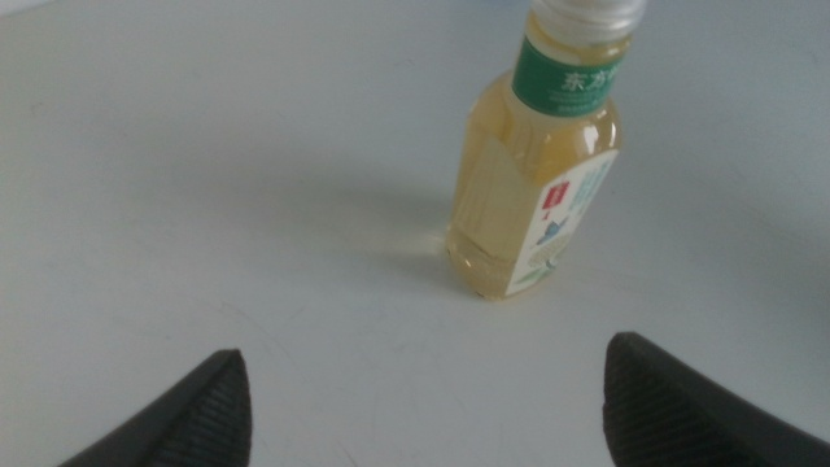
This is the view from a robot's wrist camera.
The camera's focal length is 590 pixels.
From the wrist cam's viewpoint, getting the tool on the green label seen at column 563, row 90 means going up.
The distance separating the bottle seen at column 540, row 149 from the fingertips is 0.147 m.
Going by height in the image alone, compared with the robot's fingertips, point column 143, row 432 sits lower.
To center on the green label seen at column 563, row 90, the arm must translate right.
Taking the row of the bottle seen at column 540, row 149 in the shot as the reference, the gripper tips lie below it.
